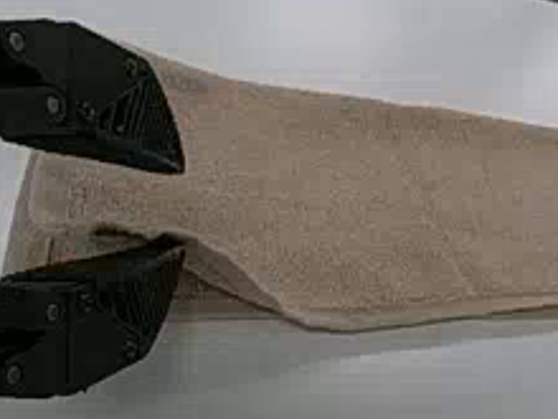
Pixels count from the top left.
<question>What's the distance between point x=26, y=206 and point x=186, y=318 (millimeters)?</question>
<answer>82 millimetres</answer>
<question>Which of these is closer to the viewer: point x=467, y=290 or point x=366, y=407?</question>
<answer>point x=366, y=407</answer>
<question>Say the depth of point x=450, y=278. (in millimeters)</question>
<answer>281 millimetres</answer>
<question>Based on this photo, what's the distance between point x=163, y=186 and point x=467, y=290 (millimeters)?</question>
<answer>162 millimetres</answer>
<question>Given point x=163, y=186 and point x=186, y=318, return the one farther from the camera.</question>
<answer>point x=163, y=186</answer>
